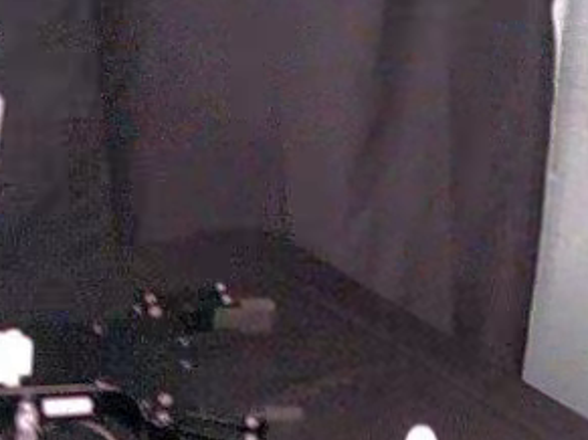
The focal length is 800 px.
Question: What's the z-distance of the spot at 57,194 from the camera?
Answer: 82.7 cm

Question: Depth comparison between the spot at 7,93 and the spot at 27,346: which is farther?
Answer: The spot at 7,93

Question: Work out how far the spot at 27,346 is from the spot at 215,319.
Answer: 10.1 cm

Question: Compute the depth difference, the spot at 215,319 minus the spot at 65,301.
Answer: -30.8 cm

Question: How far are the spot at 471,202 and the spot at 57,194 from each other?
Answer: 46.6 cm

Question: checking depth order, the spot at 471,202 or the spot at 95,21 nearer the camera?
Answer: The spot at 95,21

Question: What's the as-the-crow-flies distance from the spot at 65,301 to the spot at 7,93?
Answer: 20.4 cm

